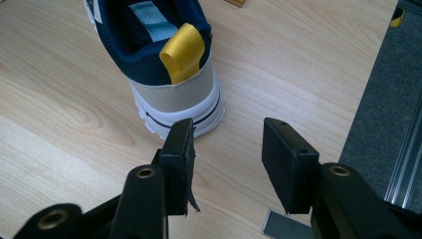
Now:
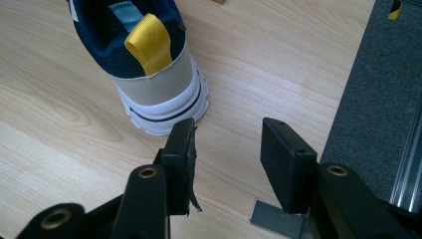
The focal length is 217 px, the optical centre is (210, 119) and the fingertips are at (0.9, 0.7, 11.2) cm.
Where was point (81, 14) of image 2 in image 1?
[105, 15]
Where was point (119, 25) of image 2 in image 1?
[141, 27]
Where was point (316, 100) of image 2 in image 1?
[332, 111]
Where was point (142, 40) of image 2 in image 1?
[180, 52]
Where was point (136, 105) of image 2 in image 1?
[155, 111]
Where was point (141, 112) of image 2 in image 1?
[159, 118]
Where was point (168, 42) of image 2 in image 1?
[202, 53]
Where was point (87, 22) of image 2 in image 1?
[110, 24]
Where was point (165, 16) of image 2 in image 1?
[196, 24]
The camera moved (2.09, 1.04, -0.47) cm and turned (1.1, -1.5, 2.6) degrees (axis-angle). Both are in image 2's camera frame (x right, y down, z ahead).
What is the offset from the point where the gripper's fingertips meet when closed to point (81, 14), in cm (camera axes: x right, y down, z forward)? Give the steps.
In image 1: (105, 15)
Lens distortion: small
Corrected for the turn = (105, 15) rotated by (-1.1, 1.5, -2.6) degrees = (108, 26)
Disparity in x = 108 - 81 = 27 px
Pixels from centre = 108 - 210 = -102 px
Depth = (focal length × move right - pixels from centre × move ahead) / disparity = (217 × 2.09 - (-102) × (-0.47)) / 27 = (453.53 - 47.94) / 27 = 405.59 / 27 = 15.0 cm
Right of the camera ≈ -9.1 cm
Down from the camera ≈ -7.3 cm
Offset = (right, down, depth) - fingertips = (-9.1, -7.3, 15.0) - (0.9, 0.7, 11.2) = (-10.0, -8.0, 3.8) cm
If I closed now, would that point be between the fingertips? no
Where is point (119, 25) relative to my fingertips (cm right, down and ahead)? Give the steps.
In image 1: (141, 27)
Lens distortion: small
Corrected for the turn = (141, 27) rotated by (-1.1, 1.5, -2.6) degrees = (144, 36)
Disparity in x = 144 - 119 = 25 px
Pixels from centre = 144 - 210 = -66 px
Depth = (focal length × move right - pixels from centre × move ahead) / disparity = (217 × 2.09 - (-66) × (-0.47)) / 25 = (453.53 - 31.02) / 25 = 422.51 / 25 = 16.9 cm
Right of the camera = (x - centre x) × depth / focal length = (119 - 210) × 16.9 / 217 = -7.1 cm
Down from the camera = (y - centre y) × depth / focal length = (25 - 119) × 16.9 / 217 = -7.3 cm
Offset = (right, down, depth) - fingertips = (-7.1, -7.3, 16.9) - (0.9, 0.7, 11.2) = (-8.0, -8.0, 5.7) cm
If I closed now, would that point be between the fingertips? no
